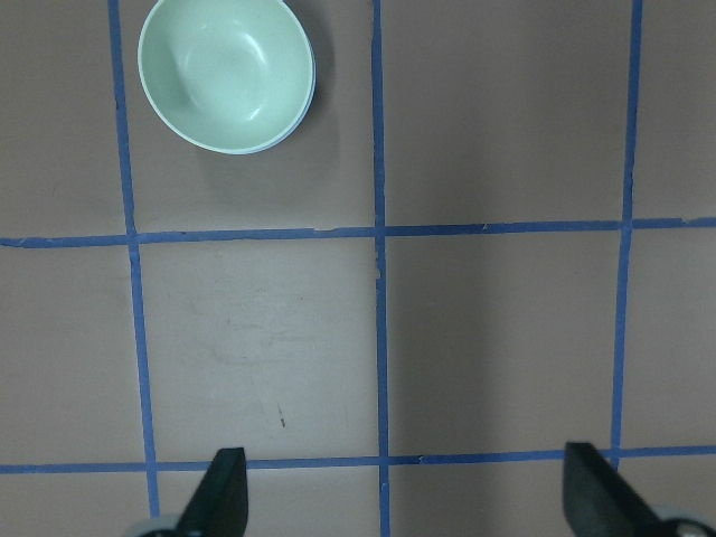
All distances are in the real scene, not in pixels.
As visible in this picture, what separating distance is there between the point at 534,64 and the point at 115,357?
49.6cm

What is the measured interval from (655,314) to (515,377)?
152 millimetres

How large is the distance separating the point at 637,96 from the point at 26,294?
62.0 centimetres

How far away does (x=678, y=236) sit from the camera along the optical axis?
1.663ft

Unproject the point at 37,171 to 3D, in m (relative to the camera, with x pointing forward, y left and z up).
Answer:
(0.496, 0.310, 0.095)

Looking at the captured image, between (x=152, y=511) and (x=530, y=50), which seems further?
(x=152, y=511)

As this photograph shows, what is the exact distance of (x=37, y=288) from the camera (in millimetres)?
511

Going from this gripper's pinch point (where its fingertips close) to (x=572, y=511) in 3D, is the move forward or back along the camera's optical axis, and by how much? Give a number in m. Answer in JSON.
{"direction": "back", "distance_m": 0.021}

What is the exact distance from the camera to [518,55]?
483mm

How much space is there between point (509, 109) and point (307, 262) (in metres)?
0.242

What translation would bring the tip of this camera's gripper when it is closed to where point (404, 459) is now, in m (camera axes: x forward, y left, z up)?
(0.378, -0.033, -0.138)

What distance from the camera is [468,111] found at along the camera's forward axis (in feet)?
1.607

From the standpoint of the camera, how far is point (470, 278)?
1.679 ft

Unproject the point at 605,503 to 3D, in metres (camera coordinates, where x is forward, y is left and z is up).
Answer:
(0.118, -0.056, -0.053)

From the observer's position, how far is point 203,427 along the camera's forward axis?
0.532 m

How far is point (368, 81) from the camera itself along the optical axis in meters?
0.486

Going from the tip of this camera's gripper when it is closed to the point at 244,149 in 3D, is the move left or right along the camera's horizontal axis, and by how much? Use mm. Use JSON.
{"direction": "left", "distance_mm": 110}

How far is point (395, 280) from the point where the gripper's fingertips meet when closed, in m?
0.356

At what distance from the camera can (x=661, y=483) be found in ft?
1.781

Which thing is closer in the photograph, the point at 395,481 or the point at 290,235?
the point at 290,235

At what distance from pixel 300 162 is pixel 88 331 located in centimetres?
27.0

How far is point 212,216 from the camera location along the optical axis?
503 mm

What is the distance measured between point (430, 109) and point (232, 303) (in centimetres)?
26.9

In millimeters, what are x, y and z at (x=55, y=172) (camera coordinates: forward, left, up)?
(496, 293, 94)
